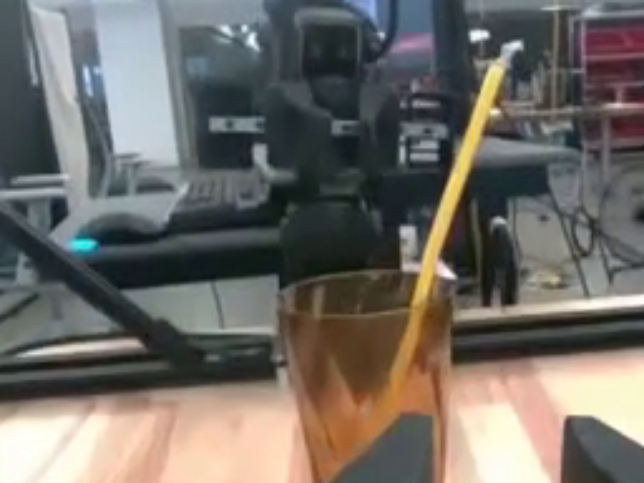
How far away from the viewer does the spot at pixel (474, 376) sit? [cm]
70.8 cm
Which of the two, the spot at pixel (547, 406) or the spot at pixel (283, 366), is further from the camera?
The spot at pixel (283, 366)
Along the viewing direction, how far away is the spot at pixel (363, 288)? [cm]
42.9 cm
